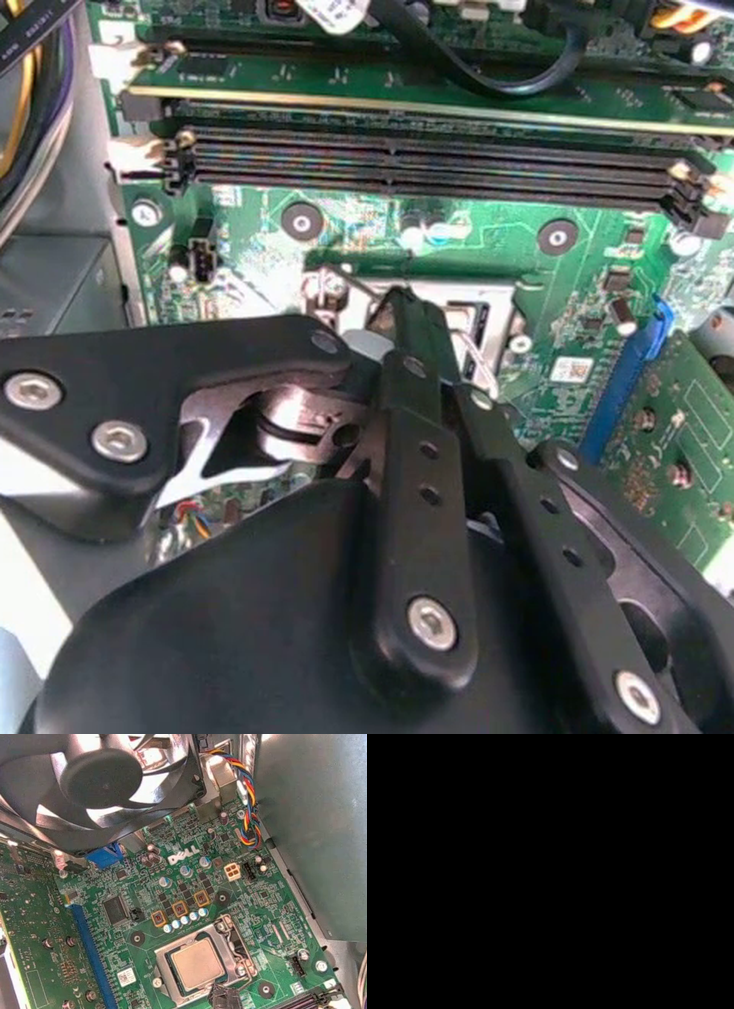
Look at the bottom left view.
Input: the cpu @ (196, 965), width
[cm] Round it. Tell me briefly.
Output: Maybe 3 cm.
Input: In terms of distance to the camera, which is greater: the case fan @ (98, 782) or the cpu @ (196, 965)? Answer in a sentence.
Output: The cpu is further.
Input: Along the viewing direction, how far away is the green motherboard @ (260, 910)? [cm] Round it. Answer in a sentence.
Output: That's 20 cm.
